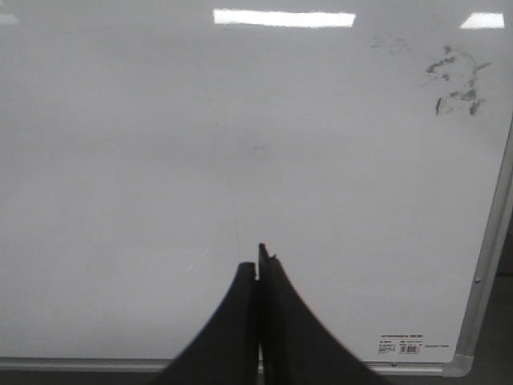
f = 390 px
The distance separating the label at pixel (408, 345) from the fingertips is 38 centimetres.
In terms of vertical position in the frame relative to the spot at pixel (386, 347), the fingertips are further up.
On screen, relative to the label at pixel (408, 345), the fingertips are higher.
